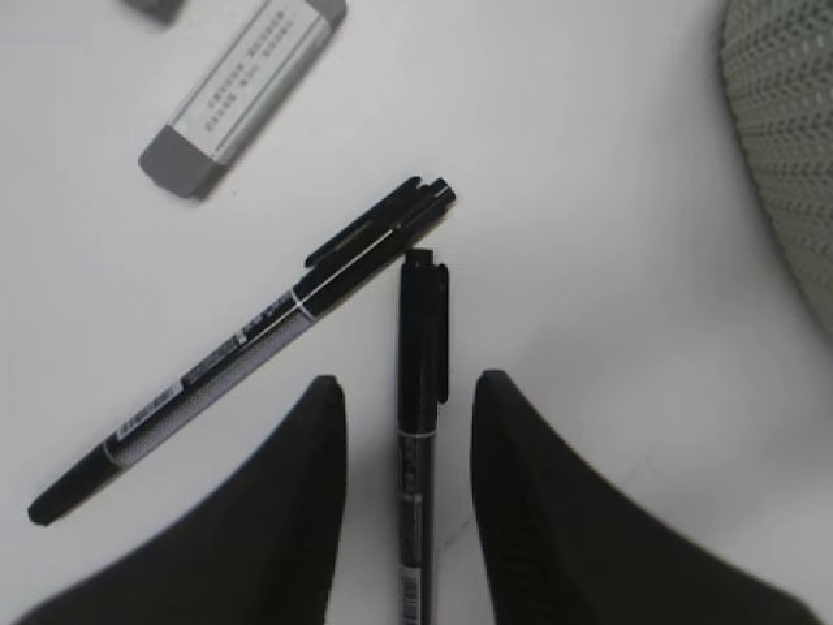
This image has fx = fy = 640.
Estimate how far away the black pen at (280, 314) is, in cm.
16.9
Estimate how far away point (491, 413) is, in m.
0.101
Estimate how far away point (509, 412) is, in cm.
10.1
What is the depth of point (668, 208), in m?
0.180
